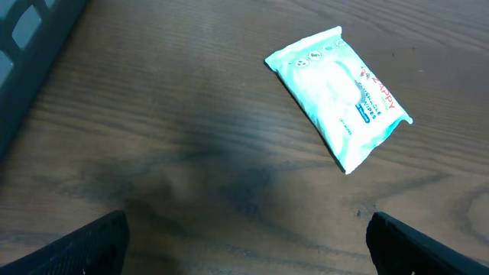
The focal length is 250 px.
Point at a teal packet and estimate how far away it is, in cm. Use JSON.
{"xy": [352, 108], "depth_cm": 20.4}
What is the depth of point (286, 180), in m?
0.202
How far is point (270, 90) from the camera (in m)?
0.233
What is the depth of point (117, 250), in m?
0.088
